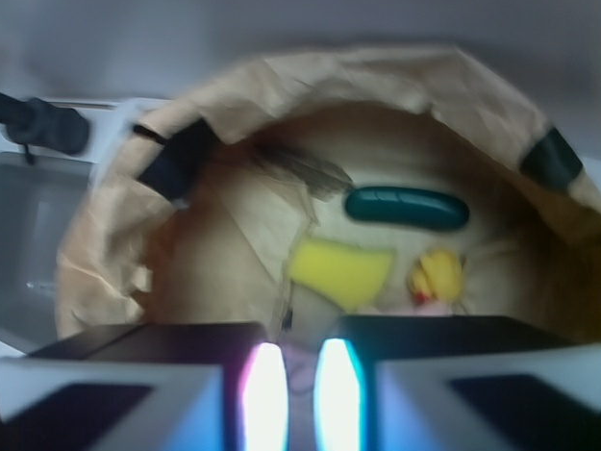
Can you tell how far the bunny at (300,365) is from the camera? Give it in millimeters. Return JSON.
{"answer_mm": 213}
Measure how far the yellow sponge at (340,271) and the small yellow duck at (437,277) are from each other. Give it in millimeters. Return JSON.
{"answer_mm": 59}
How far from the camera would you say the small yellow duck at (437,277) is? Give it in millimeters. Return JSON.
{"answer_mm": 185}
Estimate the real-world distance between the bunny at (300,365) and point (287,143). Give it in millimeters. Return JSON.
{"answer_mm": 148}
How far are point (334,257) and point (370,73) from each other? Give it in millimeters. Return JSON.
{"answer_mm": 118}
